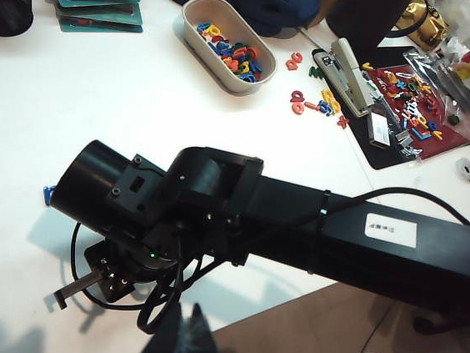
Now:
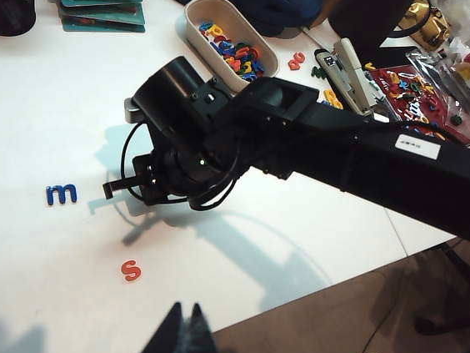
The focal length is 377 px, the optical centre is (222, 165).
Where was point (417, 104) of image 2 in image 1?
[414, 104]
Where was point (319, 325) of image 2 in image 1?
[318, 324]
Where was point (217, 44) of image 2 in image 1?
[214, 44]
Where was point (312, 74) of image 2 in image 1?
[310, 74]
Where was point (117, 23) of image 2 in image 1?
[115, 23]
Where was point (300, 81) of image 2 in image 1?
[297, 82]
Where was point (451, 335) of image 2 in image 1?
[449, 334]
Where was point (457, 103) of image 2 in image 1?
[454, 102]
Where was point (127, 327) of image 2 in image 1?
[125, 327]
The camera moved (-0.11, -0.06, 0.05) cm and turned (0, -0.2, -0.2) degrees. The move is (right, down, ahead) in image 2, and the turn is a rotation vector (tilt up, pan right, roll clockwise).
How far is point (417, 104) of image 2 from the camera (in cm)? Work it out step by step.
Same point in image 1: (414, 104)
Lens distortion: small
Corrected for the turn = (414, 104) rotated by (0, 0.2, 0.2) degrees = (416, 105)
Disparity in x = 416 - 417 = -1 px, too small to triangulate
Estimated depth ≈ 85.7 cm
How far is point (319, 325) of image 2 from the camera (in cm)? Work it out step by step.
Same point in image 1: (318, 324)
Lens distortion: small
Corrected for the turn = (318, 324) rotated by (0, 0.2, 0.2) degrees = (319, 324)
Disparity in y = 324 - 325 = -1 px, too small to triangulate
Estimated depth ≈ 132.8 cm
